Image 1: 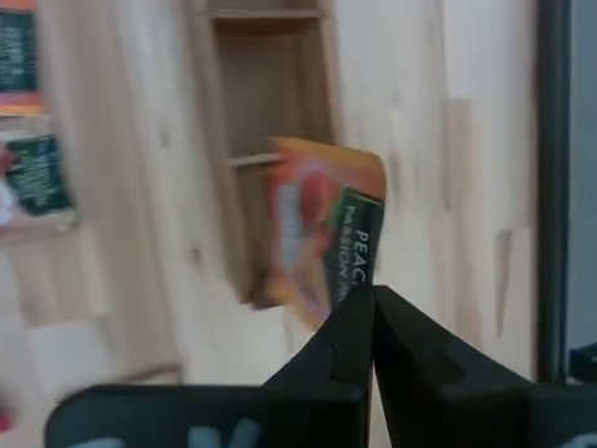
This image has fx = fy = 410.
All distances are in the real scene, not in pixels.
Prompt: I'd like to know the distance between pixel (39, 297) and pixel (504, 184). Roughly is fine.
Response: approximately 36cm

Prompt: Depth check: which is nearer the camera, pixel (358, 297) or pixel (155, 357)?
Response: pixel (358, 297)

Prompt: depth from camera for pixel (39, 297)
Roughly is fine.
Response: approximately 26cm

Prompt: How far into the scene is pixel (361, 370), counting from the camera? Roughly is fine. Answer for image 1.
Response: approximately 6cm

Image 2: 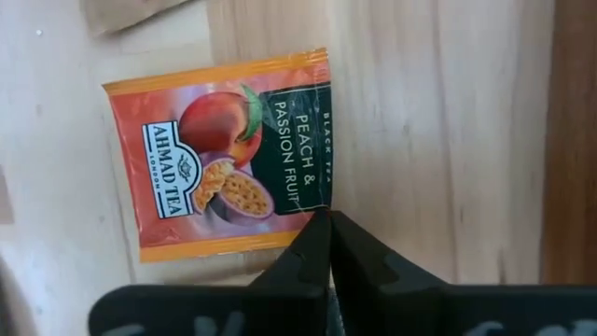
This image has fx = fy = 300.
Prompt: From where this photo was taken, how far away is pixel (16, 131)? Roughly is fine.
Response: approximately 11cm

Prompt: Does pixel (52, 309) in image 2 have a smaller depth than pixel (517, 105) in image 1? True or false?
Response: true

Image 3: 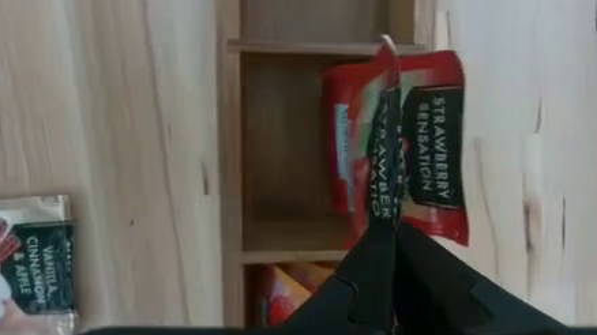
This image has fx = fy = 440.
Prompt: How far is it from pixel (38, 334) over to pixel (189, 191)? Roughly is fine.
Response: approximately 10cm

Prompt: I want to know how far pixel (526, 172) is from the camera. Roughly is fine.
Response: approximately 22cm

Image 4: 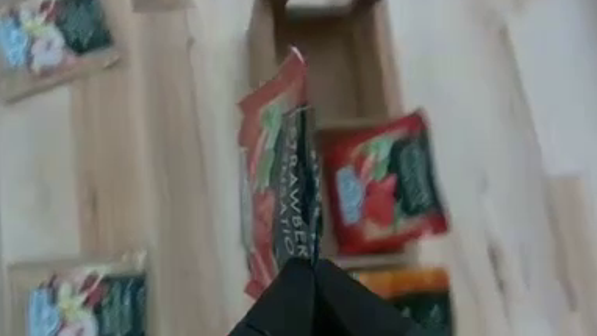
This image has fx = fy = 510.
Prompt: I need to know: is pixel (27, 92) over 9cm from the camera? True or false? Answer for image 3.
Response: true

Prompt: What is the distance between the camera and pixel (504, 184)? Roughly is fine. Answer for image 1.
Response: approximately 35cm

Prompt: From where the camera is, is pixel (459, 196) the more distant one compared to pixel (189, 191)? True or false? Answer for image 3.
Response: false

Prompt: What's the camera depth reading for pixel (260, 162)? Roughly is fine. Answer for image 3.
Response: approximately 21cm

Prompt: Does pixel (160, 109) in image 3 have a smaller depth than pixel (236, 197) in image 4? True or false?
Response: true

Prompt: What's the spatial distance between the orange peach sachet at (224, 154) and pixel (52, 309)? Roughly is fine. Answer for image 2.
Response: approximately 9cm

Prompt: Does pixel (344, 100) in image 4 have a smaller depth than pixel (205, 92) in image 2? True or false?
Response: false

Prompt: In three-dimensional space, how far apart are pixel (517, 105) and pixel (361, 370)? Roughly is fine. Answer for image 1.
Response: approximately 35cm

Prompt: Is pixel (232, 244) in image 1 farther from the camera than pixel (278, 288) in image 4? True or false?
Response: true

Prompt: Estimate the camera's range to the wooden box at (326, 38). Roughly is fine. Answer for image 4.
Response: approximately 34cm

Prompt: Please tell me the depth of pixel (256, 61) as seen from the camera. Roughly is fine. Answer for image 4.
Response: approximately 30cm

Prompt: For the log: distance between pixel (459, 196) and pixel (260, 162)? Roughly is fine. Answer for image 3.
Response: approximately 9cm

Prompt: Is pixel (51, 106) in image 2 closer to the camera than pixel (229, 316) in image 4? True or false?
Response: true

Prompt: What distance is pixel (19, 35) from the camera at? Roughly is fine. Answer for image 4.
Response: approximately 31cm

